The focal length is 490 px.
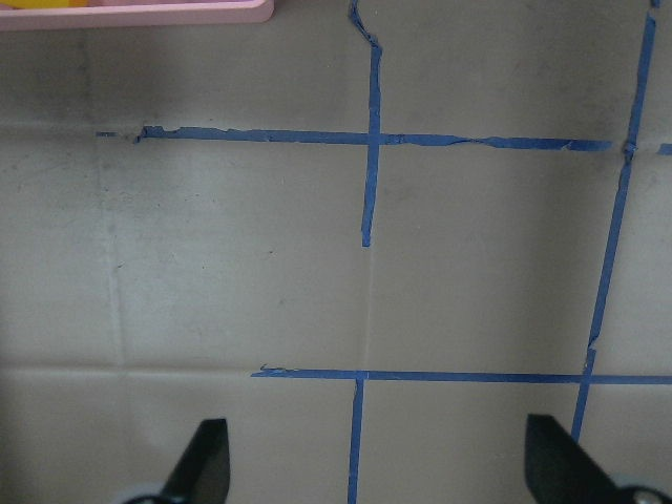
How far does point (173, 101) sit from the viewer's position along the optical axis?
43.5 cm

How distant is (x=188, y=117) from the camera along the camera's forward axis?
1.438 feet

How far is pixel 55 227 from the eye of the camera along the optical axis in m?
0.463

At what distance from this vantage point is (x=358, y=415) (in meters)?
0.522

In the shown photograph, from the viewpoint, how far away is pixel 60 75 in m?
0.427

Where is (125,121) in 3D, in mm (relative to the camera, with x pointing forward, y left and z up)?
(438, 191, 118)

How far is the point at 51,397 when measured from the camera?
1.677ft

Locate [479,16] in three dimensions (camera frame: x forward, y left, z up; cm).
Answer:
(42.0, -12.2, 20.3)

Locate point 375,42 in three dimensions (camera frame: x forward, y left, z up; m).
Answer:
(0.425, -0.032, 0.182)

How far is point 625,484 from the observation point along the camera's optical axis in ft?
1.815

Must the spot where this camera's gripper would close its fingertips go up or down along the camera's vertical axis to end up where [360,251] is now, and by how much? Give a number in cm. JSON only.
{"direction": "up", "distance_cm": 5.8}

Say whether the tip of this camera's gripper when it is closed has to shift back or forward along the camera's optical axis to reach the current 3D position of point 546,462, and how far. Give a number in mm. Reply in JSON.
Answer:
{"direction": "back", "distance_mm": 30}

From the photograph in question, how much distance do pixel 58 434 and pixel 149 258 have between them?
22.9cm

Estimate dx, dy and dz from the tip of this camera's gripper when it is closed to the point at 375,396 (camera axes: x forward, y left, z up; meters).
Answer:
(0.357, -0.028, -0.095)

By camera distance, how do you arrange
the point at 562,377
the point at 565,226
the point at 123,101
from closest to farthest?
the point at 123,101
the point at 565,226
the point at 562,377

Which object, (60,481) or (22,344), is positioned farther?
(60,481)

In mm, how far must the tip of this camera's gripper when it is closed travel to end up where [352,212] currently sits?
319

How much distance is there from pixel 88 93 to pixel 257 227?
0.189 metres

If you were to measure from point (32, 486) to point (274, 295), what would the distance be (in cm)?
35.8

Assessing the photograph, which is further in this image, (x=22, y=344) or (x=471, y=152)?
(x=22, y=344)

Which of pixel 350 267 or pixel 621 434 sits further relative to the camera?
pixel 621 434

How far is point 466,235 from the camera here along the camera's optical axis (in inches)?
18.58

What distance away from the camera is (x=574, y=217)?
46.9cm

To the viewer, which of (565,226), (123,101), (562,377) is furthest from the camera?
(562,377)

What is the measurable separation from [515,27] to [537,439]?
0.391m

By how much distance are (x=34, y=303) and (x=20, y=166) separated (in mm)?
136

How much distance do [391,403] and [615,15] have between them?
1.387 feet
